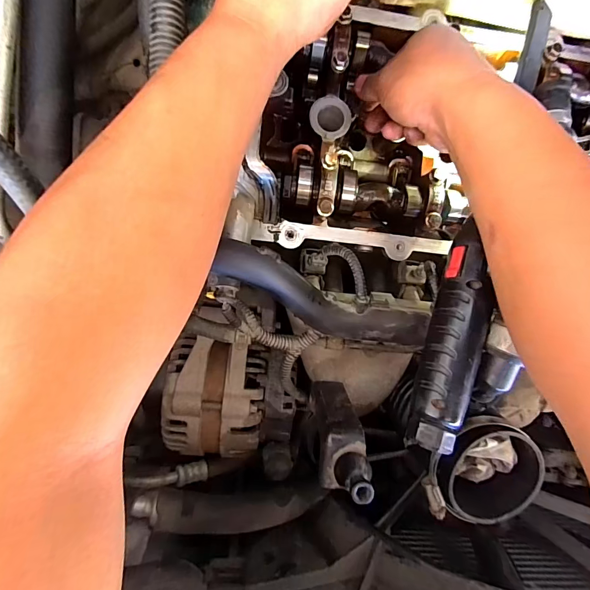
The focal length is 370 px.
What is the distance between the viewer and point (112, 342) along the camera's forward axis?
0.499 feet

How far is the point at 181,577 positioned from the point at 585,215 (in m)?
0.327

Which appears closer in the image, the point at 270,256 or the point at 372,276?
the point at 270,256

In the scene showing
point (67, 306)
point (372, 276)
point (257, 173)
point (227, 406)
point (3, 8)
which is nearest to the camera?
point (67, 306)

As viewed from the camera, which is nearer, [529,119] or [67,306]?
[67,306]

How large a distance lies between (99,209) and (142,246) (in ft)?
0.073

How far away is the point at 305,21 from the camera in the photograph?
7.35 inches

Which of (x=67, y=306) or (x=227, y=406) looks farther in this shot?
(x=227, y=406)

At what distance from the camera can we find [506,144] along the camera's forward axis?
19.9cm

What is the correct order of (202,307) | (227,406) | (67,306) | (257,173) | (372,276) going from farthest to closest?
1. (372,276)
2. (227,406)
3. (202,307)
4. (257,173)
5. (67,306)

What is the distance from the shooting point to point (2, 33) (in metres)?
0.192

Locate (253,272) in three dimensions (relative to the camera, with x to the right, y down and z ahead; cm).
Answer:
(-2.8, -1.5, 24.5)

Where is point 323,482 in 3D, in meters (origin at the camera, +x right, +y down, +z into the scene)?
(0.018, 0.122, 0.239)

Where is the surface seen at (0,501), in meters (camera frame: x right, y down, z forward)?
(-0.103, 0.072, 0.129)

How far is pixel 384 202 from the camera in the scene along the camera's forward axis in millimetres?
315

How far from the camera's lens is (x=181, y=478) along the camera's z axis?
40.2cm

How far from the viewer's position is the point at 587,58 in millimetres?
350

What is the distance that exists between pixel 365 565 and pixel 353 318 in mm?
264

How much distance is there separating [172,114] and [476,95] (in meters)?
0.169

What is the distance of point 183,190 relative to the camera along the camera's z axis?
0.549ft

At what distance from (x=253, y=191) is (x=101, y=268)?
5.70 inches

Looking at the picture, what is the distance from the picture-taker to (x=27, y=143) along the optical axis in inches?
8.45

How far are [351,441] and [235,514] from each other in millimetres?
178
